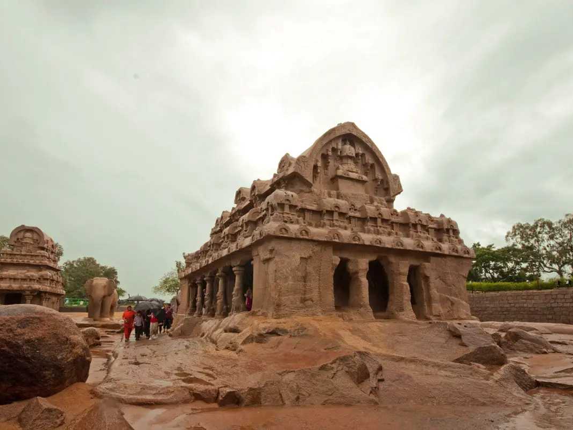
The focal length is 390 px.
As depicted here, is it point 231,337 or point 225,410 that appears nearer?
point 225,410

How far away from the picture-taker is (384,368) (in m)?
6.17

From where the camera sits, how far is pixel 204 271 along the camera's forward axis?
1676 cm

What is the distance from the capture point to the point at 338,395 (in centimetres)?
531

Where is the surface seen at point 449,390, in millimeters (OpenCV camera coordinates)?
(2332, 2517, 5613)

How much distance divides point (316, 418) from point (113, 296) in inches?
898

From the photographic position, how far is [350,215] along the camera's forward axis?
1165 centimetres

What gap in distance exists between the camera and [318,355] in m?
6.89

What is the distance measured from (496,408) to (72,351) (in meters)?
5.73

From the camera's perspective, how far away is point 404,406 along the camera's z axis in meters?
5.27

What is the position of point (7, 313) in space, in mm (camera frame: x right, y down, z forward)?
(-3519, 1241, 4965)

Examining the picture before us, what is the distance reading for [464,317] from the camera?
40.3 ft

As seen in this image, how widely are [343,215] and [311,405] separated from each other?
6.97m

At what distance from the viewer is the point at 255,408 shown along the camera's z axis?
4958 mm

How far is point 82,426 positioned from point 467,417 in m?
4.41

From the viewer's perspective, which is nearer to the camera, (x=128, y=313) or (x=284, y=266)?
(x=284, y=266)

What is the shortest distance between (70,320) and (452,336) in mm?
7435

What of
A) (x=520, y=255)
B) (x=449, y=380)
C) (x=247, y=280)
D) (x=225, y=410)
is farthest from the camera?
(x=520, y=255)

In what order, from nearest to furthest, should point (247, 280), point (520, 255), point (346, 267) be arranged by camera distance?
1. point (346, 267)
2. point (247, 280)
3. point (520, 255)

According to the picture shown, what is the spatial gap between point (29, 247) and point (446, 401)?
2996cm

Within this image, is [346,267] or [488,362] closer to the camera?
[488,362]

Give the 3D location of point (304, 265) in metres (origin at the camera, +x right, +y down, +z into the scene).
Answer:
(0.47, 1.31, 10.29)

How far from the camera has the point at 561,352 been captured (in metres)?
9.14
